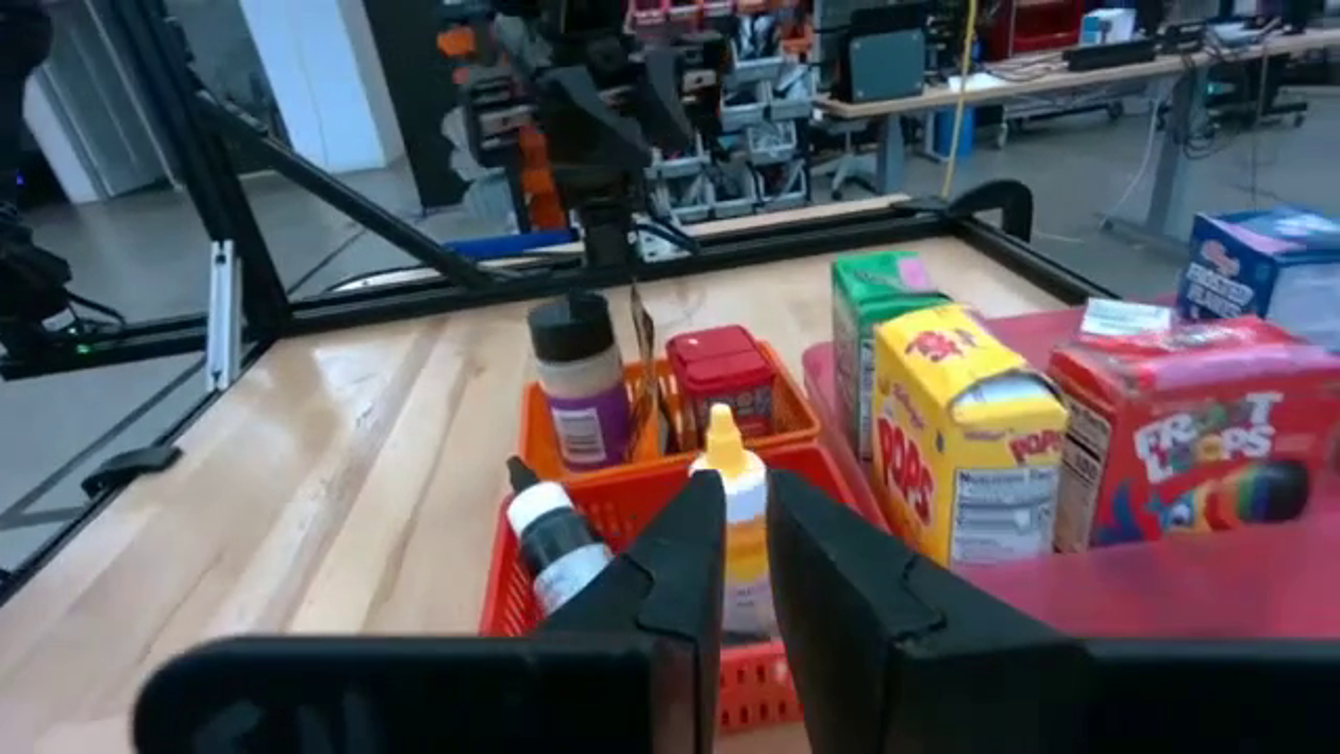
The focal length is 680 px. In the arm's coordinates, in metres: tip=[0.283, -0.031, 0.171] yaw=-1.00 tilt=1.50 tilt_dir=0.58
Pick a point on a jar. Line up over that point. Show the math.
Jar: at (581, 378)
Going straight down, the gripper lands: below the picture
Offset right in the picture: about -0.072 m
Offset up in the picture: about 0.234 m
Picture right, in the arm's axes = (cos(yaw), sin(yaw)) = (cos(-1.00), sin(-1.00)) = (0.540, -0.841)
Picture up, in the arm's axes = (-sin(yaw), cos(yaw)) = (0.841, 0.540)
Move = offset right * picture right + offset up * picture up = -0.072 * (0.540, -0.841) + 0.234 * (0.841, 0.540) = (0.158, 0.187) m
Target = tip + move = (0.283, -0.031) + (0.158, 0.187) = (0.441, 0.156) m
Distance to move = sqrt(0.158^2 + 0.187^2) = 0.245 m
Lined up before the move (within 0.02 m)? 0.245 >= 0.02, so no
